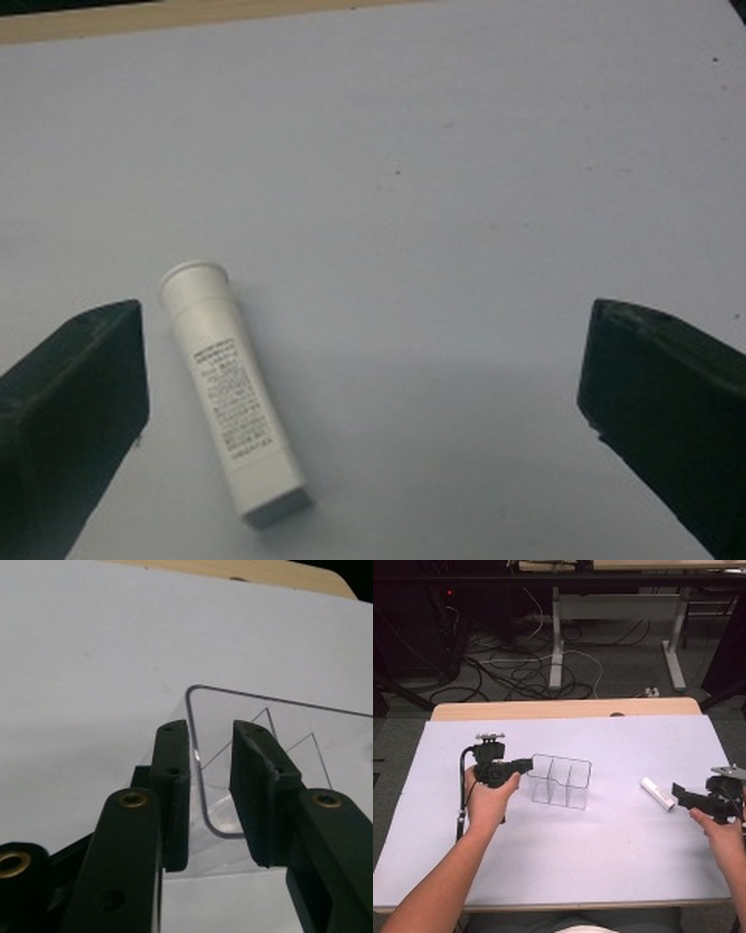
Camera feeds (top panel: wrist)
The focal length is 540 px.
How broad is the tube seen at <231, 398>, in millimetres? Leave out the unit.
19
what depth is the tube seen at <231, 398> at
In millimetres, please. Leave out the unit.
157
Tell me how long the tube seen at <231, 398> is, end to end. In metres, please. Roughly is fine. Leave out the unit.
0.09
